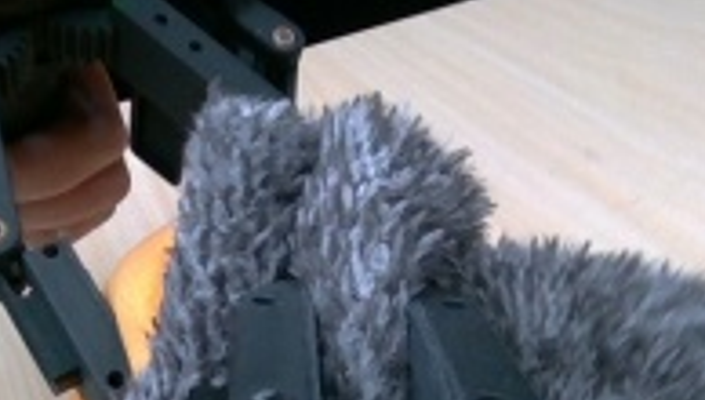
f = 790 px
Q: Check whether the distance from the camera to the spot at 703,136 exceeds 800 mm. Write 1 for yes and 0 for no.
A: 0
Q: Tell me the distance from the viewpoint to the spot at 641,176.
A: about 395 mm
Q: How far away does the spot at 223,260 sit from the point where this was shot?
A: about 93 mm
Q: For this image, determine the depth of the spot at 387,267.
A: about 90 mm
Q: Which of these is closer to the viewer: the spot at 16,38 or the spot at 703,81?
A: the spot at 16,38
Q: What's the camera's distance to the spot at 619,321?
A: about 103 mm
